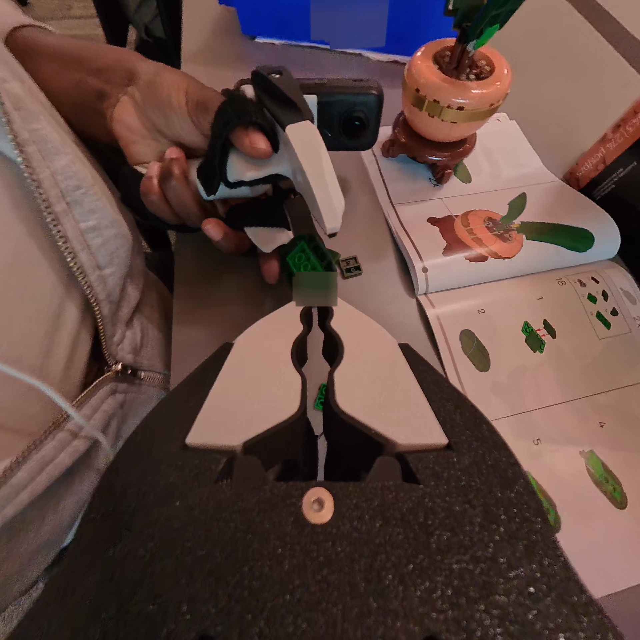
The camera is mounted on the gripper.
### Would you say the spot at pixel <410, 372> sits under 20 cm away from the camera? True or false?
True.

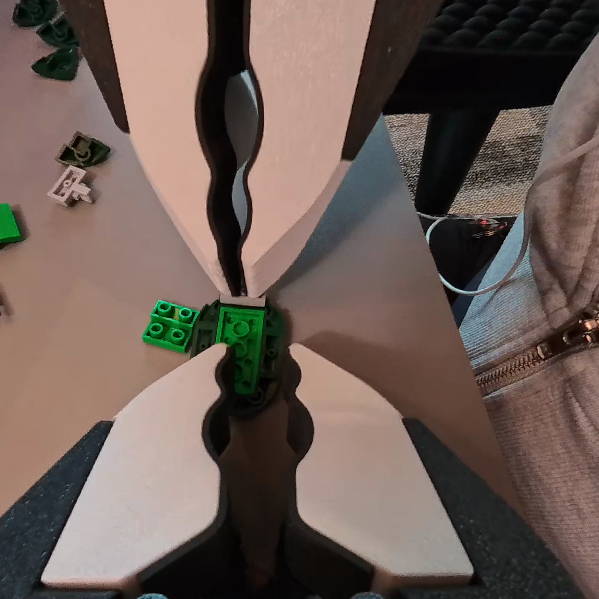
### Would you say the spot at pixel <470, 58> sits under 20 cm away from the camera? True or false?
False.

